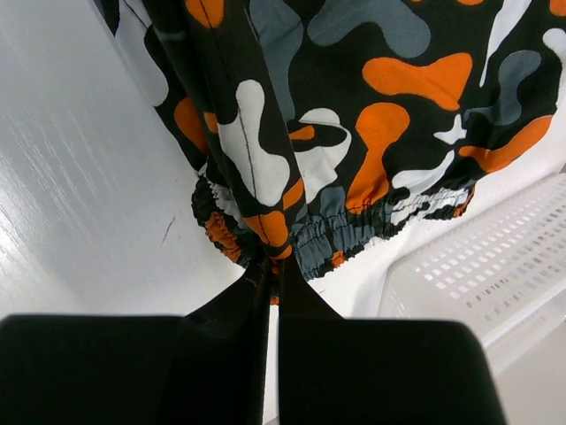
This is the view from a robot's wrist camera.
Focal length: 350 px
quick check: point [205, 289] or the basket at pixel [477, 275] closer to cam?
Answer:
Point [205, 289]
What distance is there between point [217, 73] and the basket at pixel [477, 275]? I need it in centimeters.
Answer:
27.4 cm
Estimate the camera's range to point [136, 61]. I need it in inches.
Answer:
4.7 in
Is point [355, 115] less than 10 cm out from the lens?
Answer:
No
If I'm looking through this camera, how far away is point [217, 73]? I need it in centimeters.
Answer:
9.8 cm
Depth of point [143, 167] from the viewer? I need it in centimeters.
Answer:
15.1 cm
